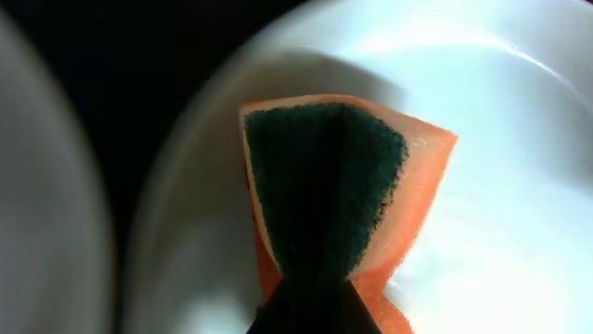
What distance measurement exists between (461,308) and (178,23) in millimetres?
130

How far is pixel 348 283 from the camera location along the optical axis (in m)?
0.083

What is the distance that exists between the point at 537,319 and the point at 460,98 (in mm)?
83

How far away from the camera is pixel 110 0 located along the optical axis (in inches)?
4.04

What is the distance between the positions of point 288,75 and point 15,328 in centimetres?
10.5

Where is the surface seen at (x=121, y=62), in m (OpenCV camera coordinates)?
(-0.052, -0.031, 0.103)

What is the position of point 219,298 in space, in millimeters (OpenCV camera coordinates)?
(-23, 40, 106)

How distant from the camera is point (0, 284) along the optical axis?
3.86 inches

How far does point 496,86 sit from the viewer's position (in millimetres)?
106

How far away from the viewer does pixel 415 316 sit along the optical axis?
11.0cm

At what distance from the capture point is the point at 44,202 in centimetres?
10.1

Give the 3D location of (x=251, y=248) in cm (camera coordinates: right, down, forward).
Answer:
(-1.4, 2.5, 10.6)

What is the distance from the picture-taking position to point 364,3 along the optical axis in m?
0.092

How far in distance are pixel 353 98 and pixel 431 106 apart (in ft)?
0.082

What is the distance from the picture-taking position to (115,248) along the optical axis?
4.07 inches

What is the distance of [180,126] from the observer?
106 millimetres

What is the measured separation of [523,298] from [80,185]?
0.148 m

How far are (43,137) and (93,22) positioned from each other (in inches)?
1.42
